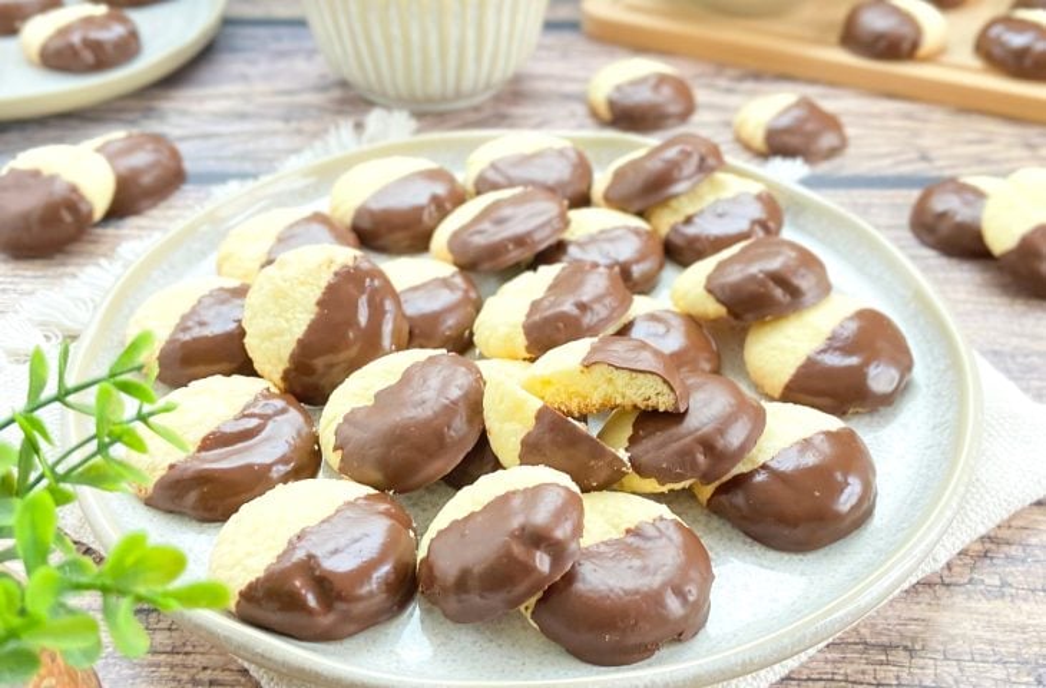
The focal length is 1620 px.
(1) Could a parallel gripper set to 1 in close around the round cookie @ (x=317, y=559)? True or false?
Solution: False.
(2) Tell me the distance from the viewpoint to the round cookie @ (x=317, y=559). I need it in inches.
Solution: Approximately 15.4 in.
